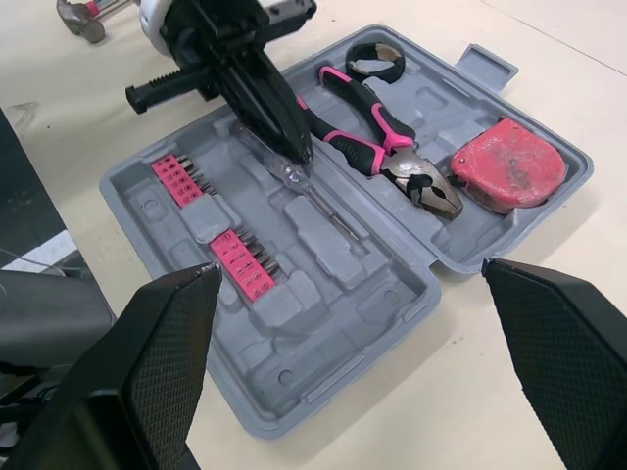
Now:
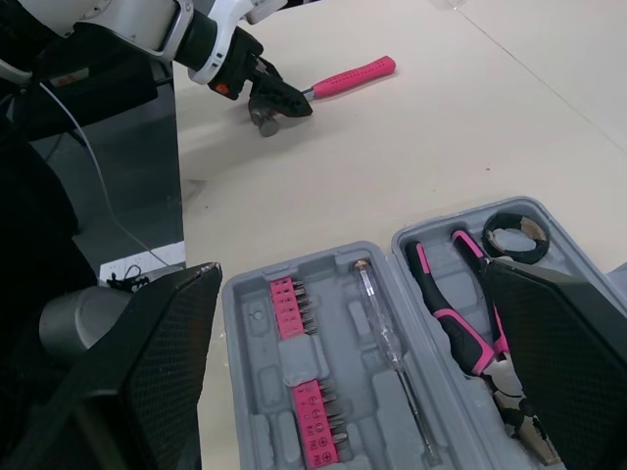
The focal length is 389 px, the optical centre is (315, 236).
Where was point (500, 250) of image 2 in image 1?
[365, 73]
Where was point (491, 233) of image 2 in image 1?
[353, 63]
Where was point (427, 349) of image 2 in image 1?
[327, 167]
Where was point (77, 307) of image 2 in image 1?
out of view
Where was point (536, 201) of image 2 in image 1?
[383, 26]
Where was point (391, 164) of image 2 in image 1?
hidden
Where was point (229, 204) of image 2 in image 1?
[77, 117]
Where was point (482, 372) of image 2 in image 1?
[380, 169]
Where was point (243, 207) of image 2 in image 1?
[95, 115]
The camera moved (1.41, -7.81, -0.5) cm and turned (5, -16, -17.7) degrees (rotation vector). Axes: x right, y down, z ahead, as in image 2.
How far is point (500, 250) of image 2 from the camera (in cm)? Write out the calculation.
In image 1: (365, 73)
Lens distortion: small
Without the rotation = (365, 73) rotated by (-5, 16, 17.7) degrees = (525, 139)
Shift in y = 139 - 250 = -111 px
Pixels from centre = 139 - 236 = -97 px
Depth = (focal length * move down - pixels from centre * move ahead) / shift = (389 * (-7.81) - (-97) * (-0.5)) / (-111) = (-3038.09 - 48.5) / (-111) = -3086.59 / (-111) = 27.8 cm
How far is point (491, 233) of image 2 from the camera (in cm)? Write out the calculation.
In image 1: (353, 63)
Lens distortion: small
Without the rotation = (353, 63) rotated by (-5, 16, 17.7) degrees = (514, 127)
Shift in y = 127 - 233 = -106 px
Pixels from centre = 127 - 236 = -109 px
Depth = (focal length * move down - pixels from centre * move ahead) / shift = (389 * (-7.81) - (-109) * (-0.5)) / (-106) = (-3038.09 - 54.5) / (-106) = -3092.59 / (-106) = 29.2 cm
